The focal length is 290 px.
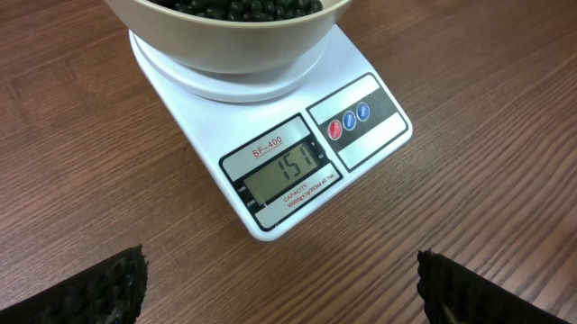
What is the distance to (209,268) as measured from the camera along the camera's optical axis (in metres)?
0.19

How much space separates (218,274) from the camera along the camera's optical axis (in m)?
0.19

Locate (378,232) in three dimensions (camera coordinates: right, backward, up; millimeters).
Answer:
(66, -218, -52)

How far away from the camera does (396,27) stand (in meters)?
0.29

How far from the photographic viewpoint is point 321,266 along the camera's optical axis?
0.662 ft

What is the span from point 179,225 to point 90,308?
124 mm

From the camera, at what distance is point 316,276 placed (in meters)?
0.20

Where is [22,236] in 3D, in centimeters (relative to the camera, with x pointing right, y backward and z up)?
(-16.0, -17.3, -4.4)

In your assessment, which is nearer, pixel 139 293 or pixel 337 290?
pixel 139 293

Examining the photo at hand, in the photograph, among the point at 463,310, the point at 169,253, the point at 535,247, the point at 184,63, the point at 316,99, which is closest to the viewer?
the point at 463,310

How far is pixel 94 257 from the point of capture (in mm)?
176

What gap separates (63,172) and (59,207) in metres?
0.02

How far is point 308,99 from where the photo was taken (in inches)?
8.40

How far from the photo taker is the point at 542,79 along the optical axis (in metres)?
0.31

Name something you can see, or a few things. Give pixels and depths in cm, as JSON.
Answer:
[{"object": "bowl", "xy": [225, 40], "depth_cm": 13.2}]

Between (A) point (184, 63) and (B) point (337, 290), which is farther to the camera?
(B) point (337, 290)

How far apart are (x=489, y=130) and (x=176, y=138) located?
27.6cm

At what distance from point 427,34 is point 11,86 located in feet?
1.16
